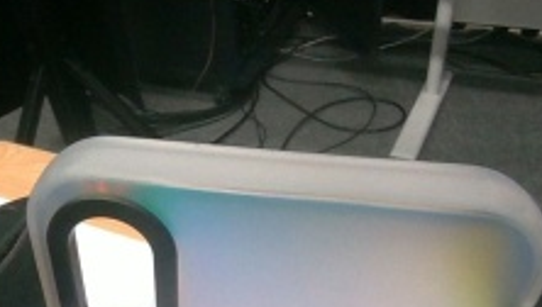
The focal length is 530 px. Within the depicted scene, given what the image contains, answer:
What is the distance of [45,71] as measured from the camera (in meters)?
1.46

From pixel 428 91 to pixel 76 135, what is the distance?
1.08m

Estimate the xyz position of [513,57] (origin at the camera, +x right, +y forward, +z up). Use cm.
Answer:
(79.4, 188.9, 31.4)

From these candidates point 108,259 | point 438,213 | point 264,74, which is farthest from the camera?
point 264,74

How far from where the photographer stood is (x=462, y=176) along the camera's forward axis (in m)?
0.07

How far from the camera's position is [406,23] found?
208.5 cm

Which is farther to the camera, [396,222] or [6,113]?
[6,113]

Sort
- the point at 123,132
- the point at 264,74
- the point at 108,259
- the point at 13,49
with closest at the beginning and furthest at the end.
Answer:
1. the point at 108,259
2. the point at 13,49
3. the point at 123,132
4. the point at 264,74

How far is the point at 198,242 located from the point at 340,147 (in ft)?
4.98

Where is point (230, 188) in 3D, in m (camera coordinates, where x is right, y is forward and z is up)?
(-0.005, 0.065, -0.004)

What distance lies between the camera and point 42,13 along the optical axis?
1390mm

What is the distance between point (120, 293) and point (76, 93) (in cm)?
128.3

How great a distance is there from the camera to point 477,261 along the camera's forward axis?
0.228ft

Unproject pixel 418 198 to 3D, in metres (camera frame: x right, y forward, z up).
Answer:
(0.018, 0.067, -0.006)

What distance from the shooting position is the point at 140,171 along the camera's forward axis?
65 millimetres

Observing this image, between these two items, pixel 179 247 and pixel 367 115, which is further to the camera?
pixel 367 115

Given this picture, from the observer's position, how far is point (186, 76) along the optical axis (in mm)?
1669

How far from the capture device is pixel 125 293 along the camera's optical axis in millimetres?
394

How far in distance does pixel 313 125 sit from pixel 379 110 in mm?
210

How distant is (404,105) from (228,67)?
554mm

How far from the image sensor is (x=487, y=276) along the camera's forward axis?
0.07m

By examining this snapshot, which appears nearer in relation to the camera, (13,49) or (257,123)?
(13,49)

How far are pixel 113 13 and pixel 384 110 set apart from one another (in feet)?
2.79
